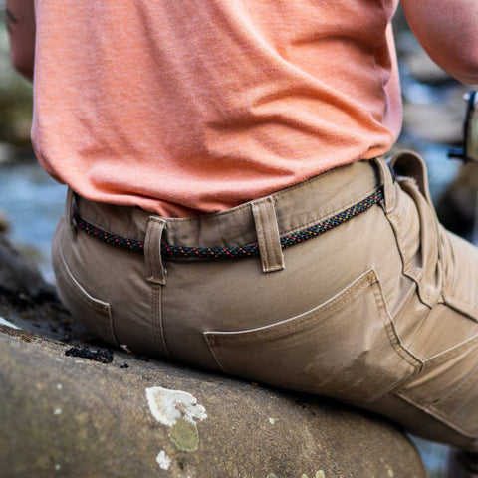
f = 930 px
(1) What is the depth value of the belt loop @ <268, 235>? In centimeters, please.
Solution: 87.1 cm.
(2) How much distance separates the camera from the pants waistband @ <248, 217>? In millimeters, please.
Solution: I'd say 875 mm.
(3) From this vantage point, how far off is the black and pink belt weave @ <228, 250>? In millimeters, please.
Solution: Looks like 885 mm.
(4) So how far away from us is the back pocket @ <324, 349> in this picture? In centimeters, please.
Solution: Somewhere near 90.1 cm.
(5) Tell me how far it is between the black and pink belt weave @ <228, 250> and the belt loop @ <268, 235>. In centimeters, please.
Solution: ~4.2 cm
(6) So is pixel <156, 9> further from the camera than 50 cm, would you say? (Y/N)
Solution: Y
